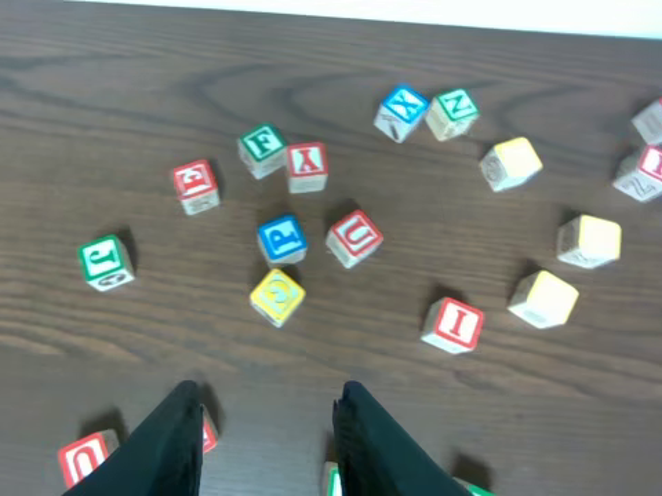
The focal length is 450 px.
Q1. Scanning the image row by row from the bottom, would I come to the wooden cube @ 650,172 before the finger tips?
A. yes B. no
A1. B

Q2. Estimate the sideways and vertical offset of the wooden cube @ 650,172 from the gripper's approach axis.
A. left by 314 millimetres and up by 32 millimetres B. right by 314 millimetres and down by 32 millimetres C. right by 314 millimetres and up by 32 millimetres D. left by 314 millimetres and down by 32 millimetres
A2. B

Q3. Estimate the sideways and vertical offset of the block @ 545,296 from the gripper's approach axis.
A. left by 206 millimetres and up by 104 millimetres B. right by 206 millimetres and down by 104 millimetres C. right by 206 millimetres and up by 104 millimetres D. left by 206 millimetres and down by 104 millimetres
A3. B

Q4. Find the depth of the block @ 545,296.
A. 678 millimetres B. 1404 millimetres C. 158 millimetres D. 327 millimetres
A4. D

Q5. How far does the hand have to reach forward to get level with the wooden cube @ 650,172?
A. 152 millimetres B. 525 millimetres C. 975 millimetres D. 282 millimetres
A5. D

